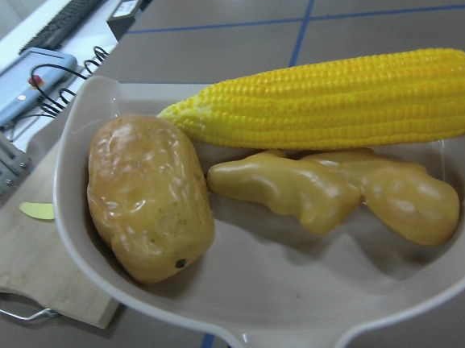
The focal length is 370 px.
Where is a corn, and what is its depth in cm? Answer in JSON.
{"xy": [427, 94], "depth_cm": 17.6}
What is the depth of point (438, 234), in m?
0.180
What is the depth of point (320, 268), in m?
0.201
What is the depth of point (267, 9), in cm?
73.2
